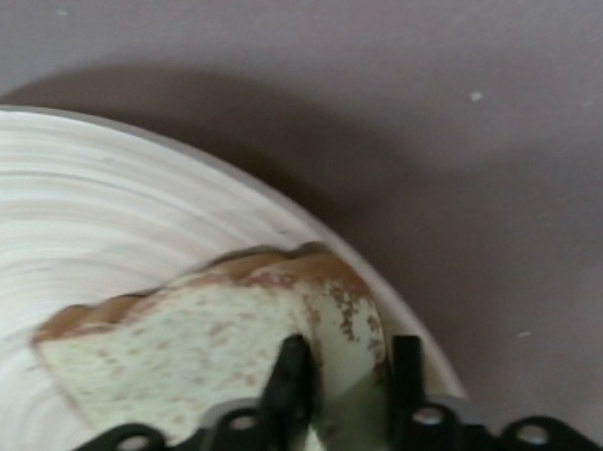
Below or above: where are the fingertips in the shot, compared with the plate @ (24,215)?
In the shot, the fingertips are below the plate @ (24,215).
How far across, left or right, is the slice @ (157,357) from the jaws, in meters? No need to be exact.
Close to 0.06 meters to the left.
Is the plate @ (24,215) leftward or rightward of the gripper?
Easy: left.
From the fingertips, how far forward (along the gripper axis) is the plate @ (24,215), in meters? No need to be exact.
0.04 meters along the approach axis.
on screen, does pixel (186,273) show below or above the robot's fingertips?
Pixel (186,273) appears above the robot's fingertips in the 2D image.
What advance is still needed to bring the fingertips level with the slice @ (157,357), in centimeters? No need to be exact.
2 centimeters ahead.
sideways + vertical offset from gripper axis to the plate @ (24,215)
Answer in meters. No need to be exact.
Move the gripper 0.11 meters to the left and 0.03 meters up.
